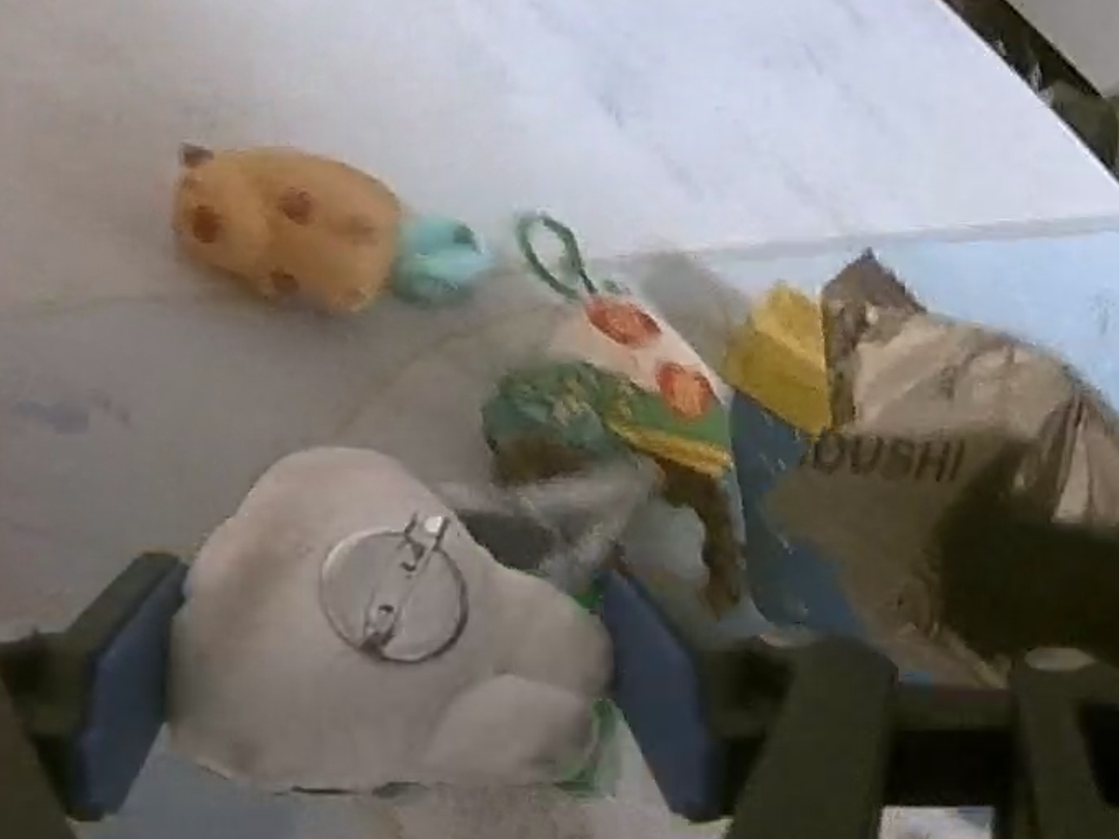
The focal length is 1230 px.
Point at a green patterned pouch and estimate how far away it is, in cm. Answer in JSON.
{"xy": [614, 394], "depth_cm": 36.5}
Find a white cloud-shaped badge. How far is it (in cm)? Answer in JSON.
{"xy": [384, 640], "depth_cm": 13.6}
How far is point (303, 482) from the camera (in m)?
0.148
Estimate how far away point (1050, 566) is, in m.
0.134
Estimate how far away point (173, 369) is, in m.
0.378
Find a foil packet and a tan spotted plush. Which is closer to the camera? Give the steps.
Foil packet: pixel (943, 492), depth ≈ 14.7 cm
Tan spotted plush: pixel (293, 229), depth ≈ 38.1 cm
Depths: 14.7 < 38.1
Closer: foil packet
